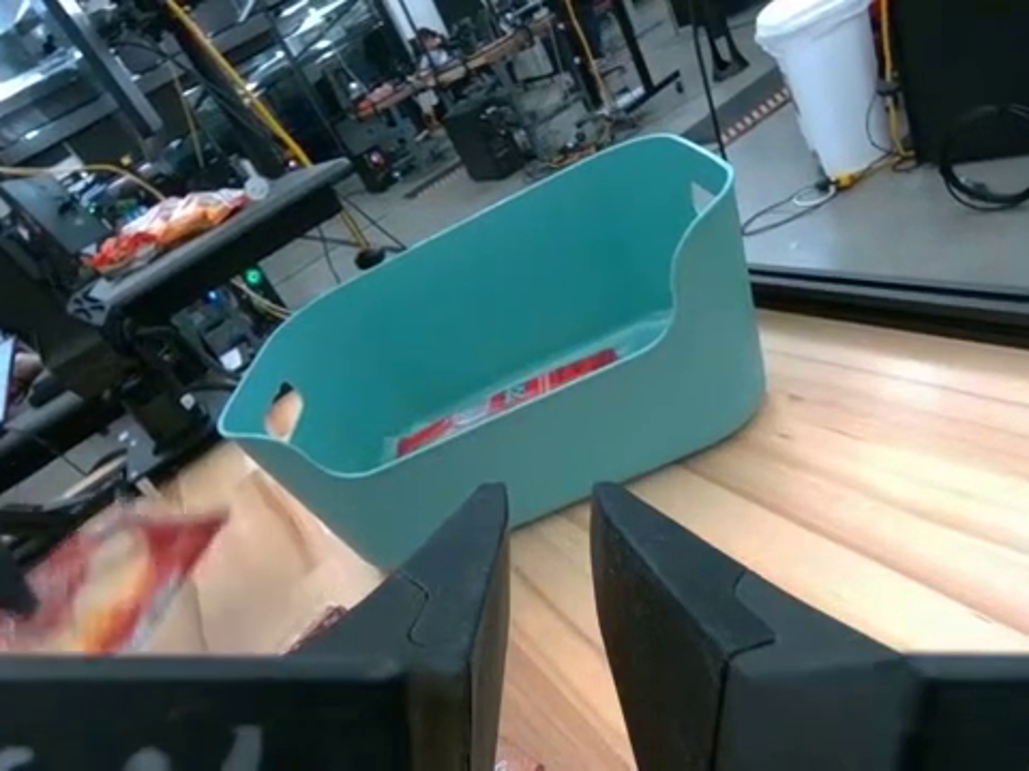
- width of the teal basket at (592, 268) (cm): 24.5
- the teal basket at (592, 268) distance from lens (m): 0.466
